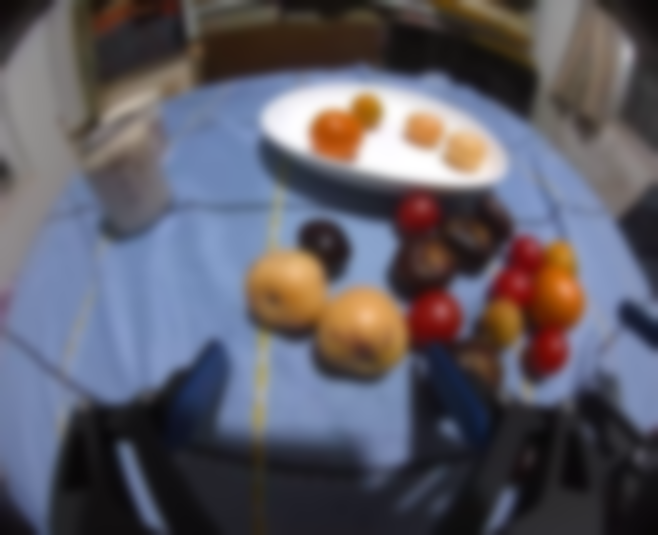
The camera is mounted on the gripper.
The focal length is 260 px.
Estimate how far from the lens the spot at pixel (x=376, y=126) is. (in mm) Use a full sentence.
Seen from the camera, the spot at pixel (x=376, y=126) lies at a depth of 263 mm.
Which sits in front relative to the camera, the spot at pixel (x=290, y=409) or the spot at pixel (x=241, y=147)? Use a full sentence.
Between the spot at pixel (x=290, y=409) and the spot at pixel (x=241, y=147), the one more in the foreground is the spot at pixel (x=290, y=409).
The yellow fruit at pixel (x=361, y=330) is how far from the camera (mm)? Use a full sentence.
The yellow fruit at pixel (x=361, y=330) has a depth from the camera of 96 mm.
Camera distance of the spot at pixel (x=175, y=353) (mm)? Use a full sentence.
Looking through the camera, the spot at pixel (x=175, y=353) is about 119 mm away.
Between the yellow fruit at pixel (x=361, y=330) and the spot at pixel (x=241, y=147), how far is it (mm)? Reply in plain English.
Straight-line distance, the spot at pixel (x=241, y=147) to the yellow fruit at pixel (x=361, y=330): 230 mm.
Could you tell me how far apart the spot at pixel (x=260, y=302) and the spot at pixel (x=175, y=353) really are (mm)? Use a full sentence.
A straight line from the spot at pixel (x=260, y=302) to the spot at pixel (x=175, y=353) would be 63 mm long.
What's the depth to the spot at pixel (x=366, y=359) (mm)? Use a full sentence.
The distance from the camera to the spot at pixel (x=366, y=359) comes out to 100 mm.
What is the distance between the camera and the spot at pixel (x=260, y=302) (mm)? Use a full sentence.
The spot at pixel (x=260, y=302) is at a depth of 114 mm.
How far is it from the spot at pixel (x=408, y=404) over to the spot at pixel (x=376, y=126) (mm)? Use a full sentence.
A straight line from the spot at pixel (x=408, y=404) to the spot at pixel (x=376, y=126) would be 277 mm long.
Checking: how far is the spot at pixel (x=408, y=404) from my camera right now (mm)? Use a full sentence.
The picture puts the spot at pixel (x=408, y=404) at a depth of 111 mm.
